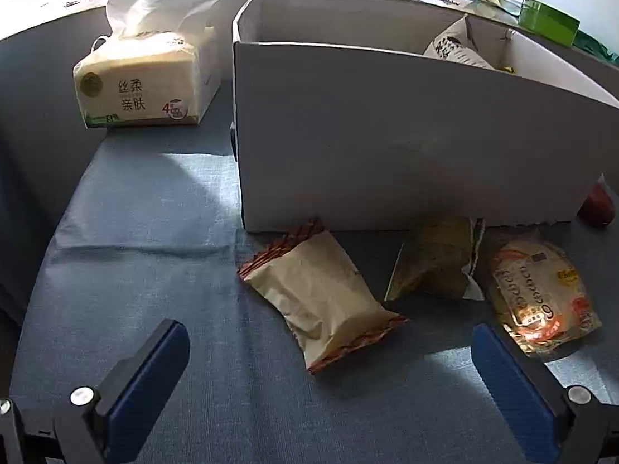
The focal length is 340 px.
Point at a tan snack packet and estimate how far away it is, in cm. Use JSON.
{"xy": [321, 288], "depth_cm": 16.8}
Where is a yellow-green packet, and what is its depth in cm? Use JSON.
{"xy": [436, 260], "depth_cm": 17.5}
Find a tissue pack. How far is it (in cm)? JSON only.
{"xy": [144, 83], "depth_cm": 25.7}
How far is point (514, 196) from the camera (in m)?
0.221
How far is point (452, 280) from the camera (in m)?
0.175
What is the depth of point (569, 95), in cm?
16.2
